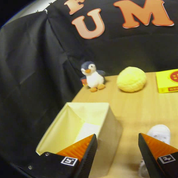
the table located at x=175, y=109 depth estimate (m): 0.27
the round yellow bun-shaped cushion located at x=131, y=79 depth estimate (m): 0.44
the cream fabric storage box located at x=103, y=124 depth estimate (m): 0.22
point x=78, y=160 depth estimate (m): 0.07
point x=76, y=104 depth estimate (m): 0.33
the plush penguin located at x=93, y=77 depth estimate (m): 0.63
